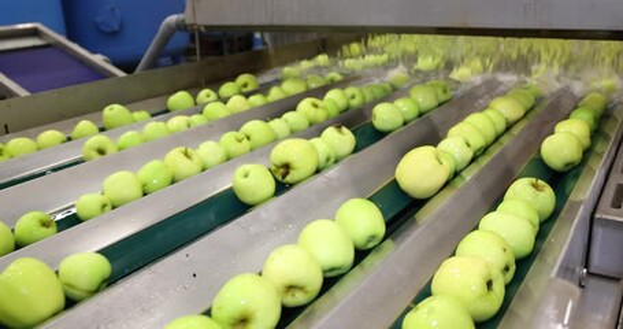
lens-to-green apple at (471,285) distance - 32 in
the spot at (199,207) minus the spot at (338,263) depth - 6 in
depth to the spot at (181,204) - 40 in
dist the green apple at (471,285) to the spot at (199,207) - 15 in
